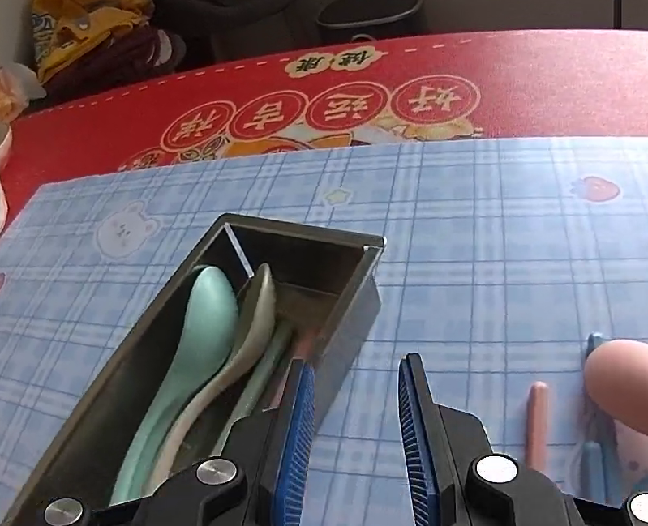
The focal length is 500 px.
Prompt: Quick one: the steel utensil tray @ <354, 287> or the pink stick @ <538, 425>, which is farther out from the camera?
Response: the steel utensil tray

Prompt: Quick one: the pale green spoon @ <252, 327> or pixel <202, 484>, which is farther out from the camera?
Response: the pale green spoon @ <252, 327>

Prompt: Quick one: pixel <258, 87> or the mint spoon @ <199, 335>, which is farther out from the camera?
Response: pixel <258, 87>

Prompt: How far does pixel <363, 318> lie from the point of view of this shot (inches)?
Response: 8.9 in

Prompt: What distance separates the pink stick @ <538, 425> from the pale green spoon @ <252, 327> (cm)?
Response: 12.9 cm

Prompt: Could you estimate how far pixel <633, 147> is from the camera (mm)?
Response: 280 mm

